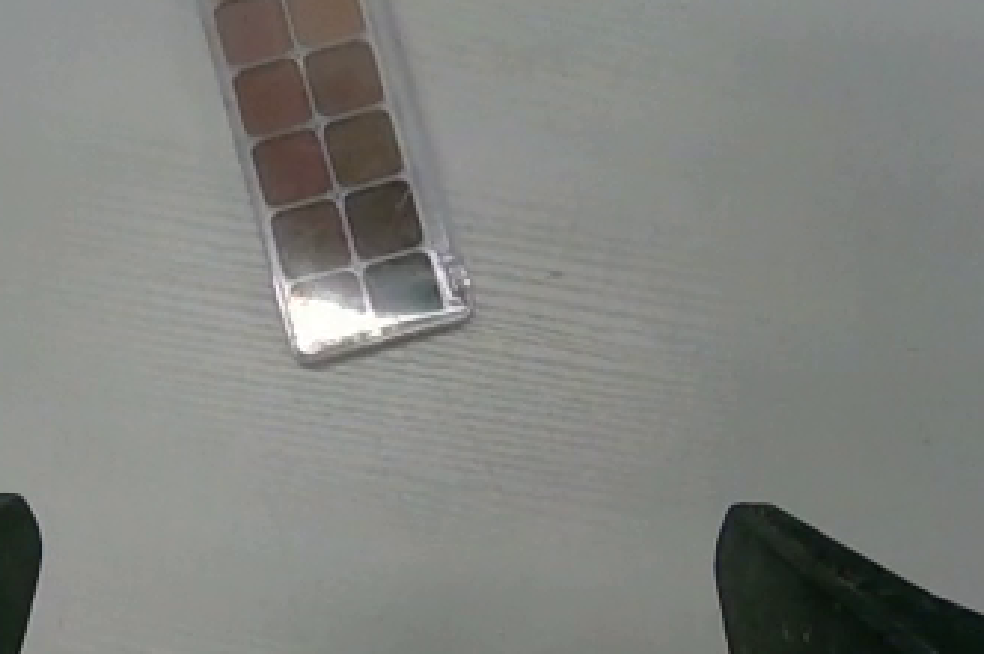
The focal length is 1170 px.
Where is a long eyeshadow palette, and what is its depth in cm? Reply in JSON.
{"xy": [367, 274], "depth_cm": 32.0}
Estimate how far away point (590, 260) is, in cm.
32.3
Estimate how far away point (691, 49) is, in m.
0.328
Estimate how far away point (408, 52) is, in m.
0.329
